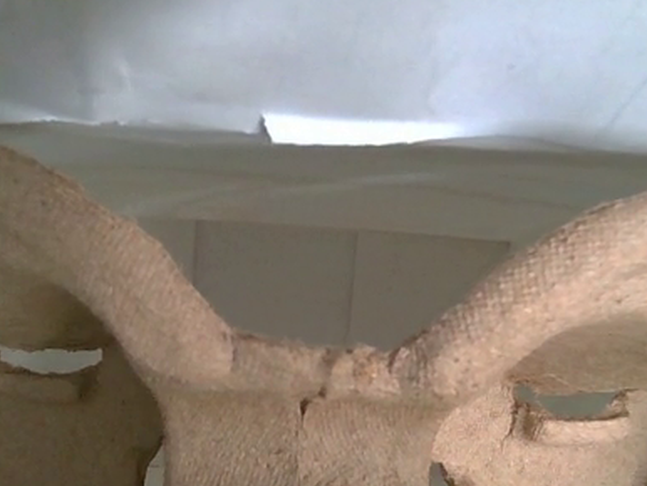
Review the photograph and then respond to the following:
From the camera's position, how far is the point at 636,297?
6.8 cm

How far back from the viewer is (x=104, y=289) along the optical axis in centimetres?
6.0

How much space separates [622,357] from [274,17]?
19.3cm

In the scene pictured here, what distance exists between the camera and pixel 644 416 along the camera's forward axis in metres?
0.115

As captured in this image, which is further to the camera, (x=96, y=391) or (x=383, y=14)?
(x=383, y=14)

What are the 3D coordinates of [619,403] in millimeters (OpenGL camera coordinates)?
(50, -27, -112)

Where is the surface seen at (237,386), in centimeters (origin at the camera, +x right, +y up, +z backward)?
(-0.8, -1.4, -6.1)

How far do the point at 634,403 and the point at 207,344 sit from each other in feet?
0.282

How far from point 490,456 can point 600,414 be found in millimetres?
22

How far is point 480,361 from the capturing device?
6.0cm

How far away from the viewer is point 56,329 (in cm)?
9.5

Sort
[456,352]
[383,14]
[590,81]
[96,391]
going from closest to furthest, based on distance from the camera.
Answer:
[456,352]
[96,391]
[383,14]
[590,81]

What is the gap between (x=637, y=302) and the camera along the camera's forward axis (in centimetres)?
6.8

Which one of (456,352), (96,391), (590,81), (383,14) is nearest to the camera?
(456,352)

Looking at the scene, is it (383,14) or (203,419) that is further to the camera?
(383,14)

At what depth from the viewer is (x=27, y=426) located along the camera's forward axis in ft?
0.332

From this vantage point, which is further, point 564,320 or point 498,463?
point 498,463

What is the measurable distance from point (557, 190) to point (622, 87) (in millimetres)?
48

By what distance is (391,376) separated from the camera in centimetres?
6.1

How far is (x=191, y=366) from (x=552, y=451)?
7.2 cm

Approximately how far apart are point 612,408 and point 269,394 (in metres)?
0.075

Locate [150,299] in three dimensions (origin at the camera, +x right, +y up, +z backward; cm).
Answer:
(-1.6, -0.5, -6.0)

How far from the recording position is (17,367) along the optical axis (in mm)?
105
